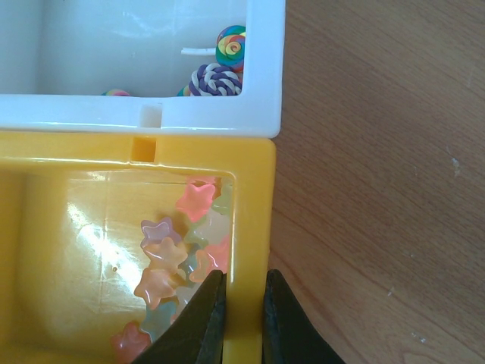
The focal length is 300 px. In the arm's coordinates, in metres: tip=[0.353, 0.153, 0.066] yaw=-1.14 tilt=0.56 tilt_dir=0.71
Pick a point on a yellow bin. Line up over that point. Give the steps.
Yellow bin: at (78, 192)
Where the gripper would land: (246, 286)
Error right in the picture: about -0.104 m
Error up in the picture: about 0.032 m
Picture right, in the arm's axes = (cos(yaw), sin(yaw)) = (cos(-1.14), sin(-1.14)) = (0.418, -0.909)
Picture up, in the arm's axes = (-sin(yaw), cos(yaw)) = (0.909, 0.418)
Move = error right * picture right + error up * picture up = -0.104 * (0.418, -0.909) + 0.032 * (0.909, 0.418) = (-0.014, 0.108) m
New position = tip + move = (0.353, 0.153) + (-0.014, 0.108) = (0.339, 0.261) m
Distance to move = sqrt((-0.014)^2 + 0.108^2) = 0.109 m
Lined up to begin with (within 0.02 m)? 0.109 >= 0.02, so no
